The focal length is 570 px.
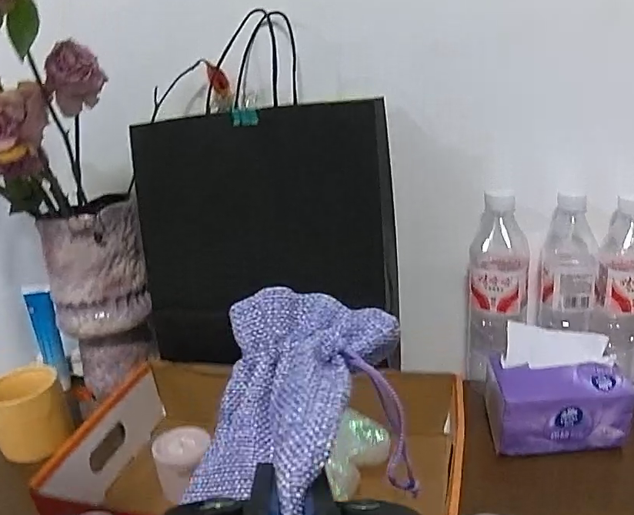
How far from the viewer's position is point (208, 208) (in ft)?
1.83

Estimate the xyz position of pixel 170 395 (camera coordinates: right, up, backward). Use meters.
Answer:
(-0.161, -0.149, -0.601)

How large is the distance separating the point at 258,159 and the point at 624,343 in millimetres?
422

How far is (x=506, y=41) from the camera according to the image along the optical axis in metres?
0.55

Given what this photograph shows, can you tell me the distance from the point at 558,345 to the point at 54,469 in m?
0.49

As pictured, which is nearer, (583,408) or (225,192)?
(583,408)

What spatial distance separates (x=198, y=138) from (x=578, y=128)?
39.3 centimetres

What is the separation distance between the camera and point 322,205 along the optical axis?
0.53 m

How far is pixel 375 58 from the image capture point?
0.59 metres

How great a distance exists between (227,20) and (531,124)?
1.154 ft

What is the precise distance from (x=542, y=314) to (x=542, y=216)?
107mm

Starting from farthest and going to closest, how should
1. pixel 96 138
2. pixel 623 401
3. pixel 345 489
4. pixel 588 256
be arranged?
pixel 96 138
pixel 588 256
pixel 623 401
pixel 345 489

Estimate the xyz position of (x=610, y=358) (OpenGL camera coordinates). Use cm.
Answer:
(29.3, -9.1, -51.0)

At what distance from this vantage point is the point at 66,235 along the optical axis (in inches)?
23.48

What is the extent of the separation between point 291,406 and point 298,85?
0.53 metres

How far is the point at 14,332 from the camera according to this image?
83.1 centimetres

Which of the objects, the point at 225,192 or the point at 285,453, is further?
the point at 225,192

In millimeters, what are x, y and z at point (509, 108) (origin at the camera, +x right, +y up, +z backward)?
(204, 162, -573)

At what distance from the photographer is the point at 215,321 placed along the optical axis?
1.923 feet

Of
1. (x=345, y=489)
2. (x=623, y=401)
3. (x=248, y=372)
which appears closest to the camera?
(x=248, y=372)

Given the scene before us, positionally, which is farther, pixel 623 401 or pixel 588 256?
pixel 588 256

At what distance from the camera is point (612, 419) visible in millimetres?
474

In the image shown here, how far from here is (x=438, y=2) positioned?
1.828 feet
